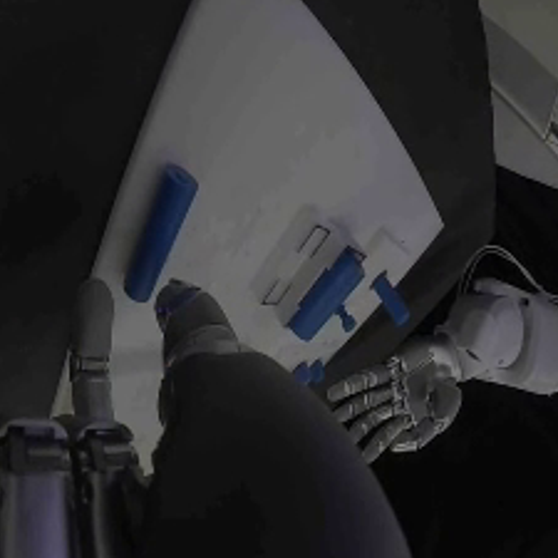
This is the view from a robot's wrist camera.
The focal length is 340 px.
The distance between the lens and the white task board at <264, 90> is 5 inches.
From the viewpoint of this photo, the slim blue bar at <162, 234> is 5 inches away.
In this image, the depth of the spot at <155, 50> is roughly 4 inches.
